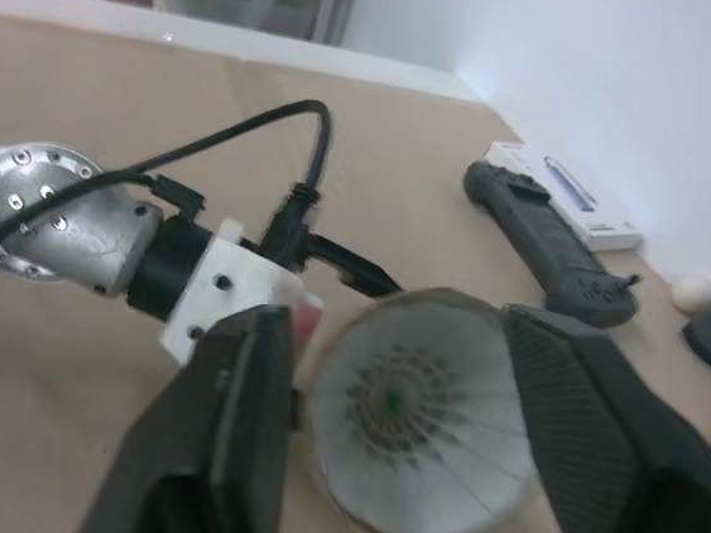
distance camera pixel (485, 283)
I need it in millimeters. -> approx. 425 millimeters
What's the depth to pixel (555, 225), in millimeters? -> approx. 499 millimeters
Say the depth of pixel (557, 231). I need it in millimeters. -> approx. 490 millimeters
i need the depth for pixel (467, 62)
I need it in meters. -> approx. 0.821 meters
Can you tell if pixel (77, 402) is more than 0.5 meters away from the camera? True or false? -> false
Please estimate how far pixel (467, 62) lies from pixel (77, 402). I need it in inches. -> approx. 30.8 inches
